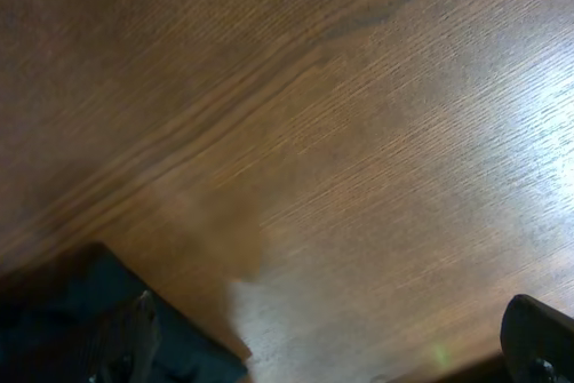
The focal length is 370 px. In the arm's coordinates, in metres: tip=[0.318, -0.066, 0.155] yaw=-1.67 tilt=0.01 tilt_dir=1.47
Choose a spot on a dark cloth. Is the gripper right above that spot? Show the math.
Dark cloth: at (36, 313)
Spot straight below the gripper: (332, 124)
Error right in the image ~ -0.254 m
Error up in the image ~ -0.170 m
Image right, in the arm's axes = (cos(yaw), sin(yaw)) = (cos(-1.67), sin(-1.67)) = (-0.099, -0.995)
Image up, in the arm's axes = (-sin(yaw), cos(yaw)) = (0.995, -0.099)
Move = error right * image right + error up * image up = -0.254 * (-0.099, -0.995) + (-0.170) * (0.995, -0.099) = (-0.144, 0.270) m
Goal = tip + move = (0.318, -0.066) + (-0.144, 0.270) = (0.174, 0.204) m
Length of the move = sqrt((-0.144)**2 + 0.270**2) = 0.306 m
Lined up (within 0.02 m)? 0.306 >= 0.02, so no
